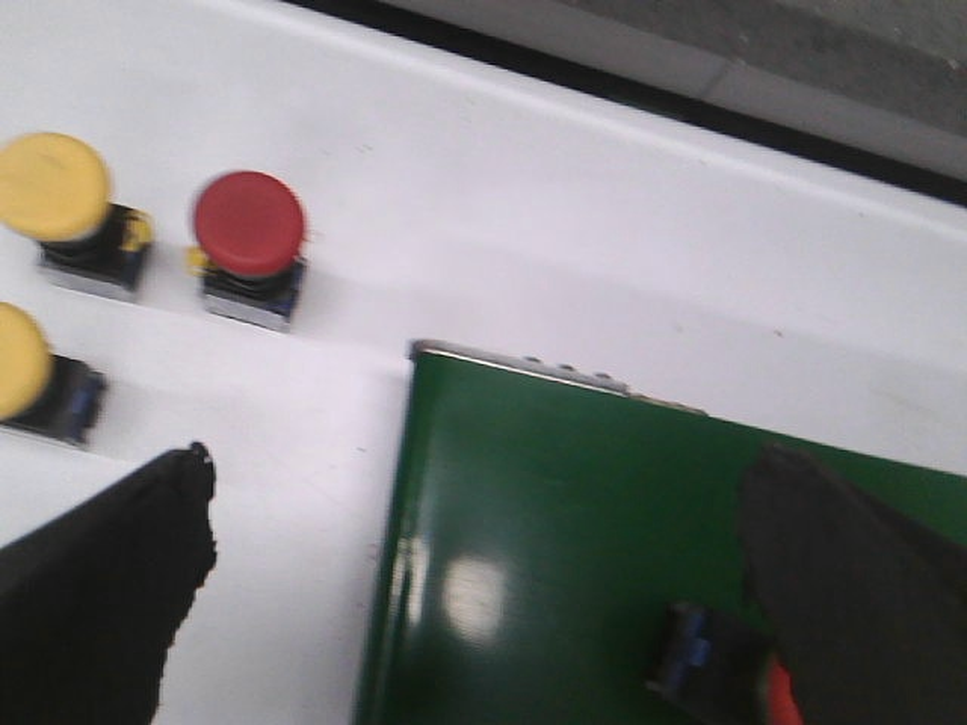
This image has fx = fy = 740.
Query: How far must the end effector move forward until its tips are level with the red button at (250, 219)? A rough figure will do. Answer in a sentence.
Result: The fingertips would come level with the red button at (250, 219) after a forward move of 16cm.
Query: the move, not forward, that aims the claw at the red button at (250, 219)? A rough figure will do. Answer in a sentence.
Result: You point straight at the red button at (250, 219) after moving 8cm left and 2cm up.
